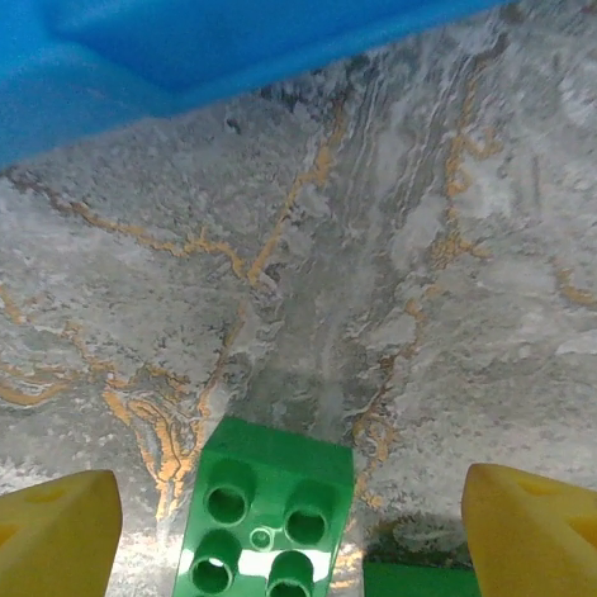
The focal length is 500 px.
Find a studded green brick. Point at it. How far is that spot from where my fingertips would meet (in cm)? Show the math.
Where the fingertips would meet: at (292, 492), depth ≈ 9.3 cm
Studded green brick: at (266, 513), depth ≈ 10.1 cm
Forward = object depth - fingertip depth = 10.1 - 9.3 = 0.8 cm
Right of the fingertips ≈ -0.5 cm
Down from the fingertips ≈ 0.7 cm
Straight-line distance = sqrt(forward^2 + right^2 + down^2) = sqrt(0.8^2 + (-0.5)^2 + 0.7^2) = 1.2 cm
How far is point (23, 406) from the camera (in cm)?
12.4
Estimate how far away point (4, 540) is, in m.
0.07
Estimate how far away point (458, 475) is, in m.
0.11
